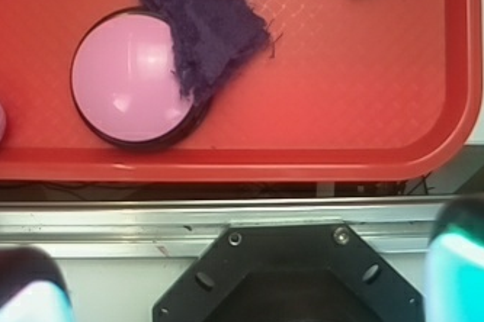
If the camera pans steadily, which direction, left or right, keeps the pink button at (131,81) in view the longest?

left

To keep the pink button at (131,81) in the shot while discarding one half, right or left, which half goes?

right

